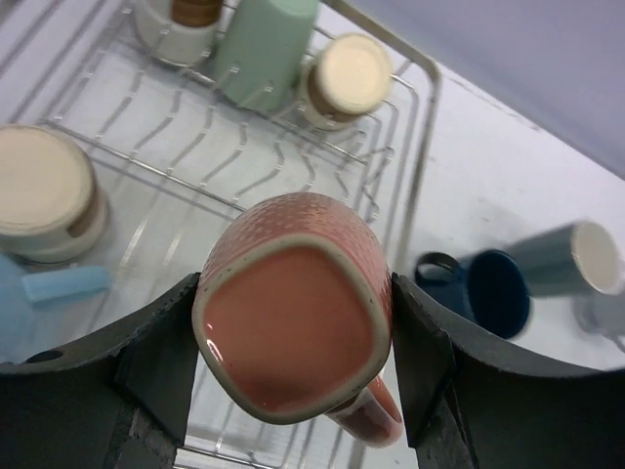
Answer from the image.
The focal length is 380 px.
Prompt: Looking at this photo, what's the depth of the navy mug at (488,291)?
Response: Roughly 42.0 centimeters

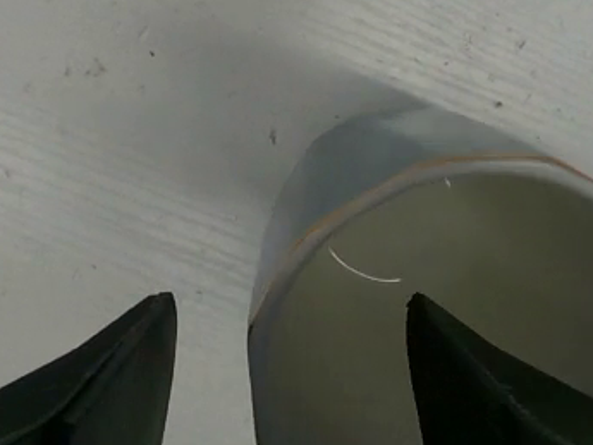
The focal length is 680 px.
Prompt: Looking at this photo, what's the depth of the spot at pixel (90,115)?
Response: Roughly 21.6 centimeters

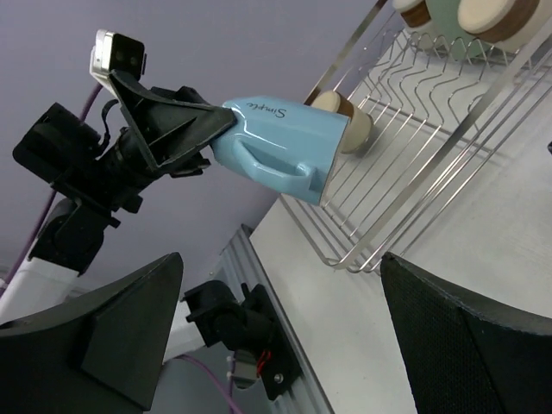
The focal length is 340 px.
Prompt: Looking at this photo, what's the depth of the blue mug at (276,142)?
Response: Roughly 26.8 centimeters

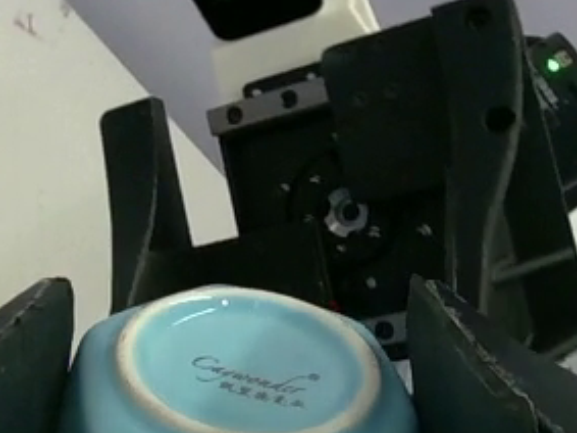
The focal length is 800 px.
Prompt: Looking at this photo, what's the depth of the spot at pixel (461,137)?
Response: Roughly 20.3 centimeters

